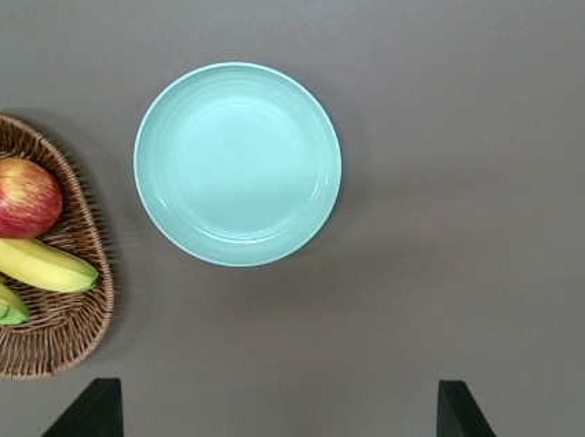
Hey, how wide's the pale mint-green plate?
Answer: approx. 7.8 inches
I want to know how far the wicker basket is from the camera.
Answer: approx. 21.7 inches
